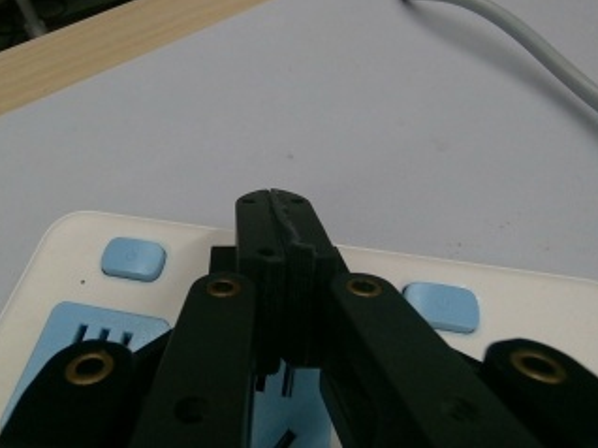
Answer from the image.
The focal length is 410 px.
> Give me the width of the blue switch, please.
0.5 in
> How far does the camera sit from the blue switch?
4.6 in
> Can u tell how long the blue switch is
0.7 in
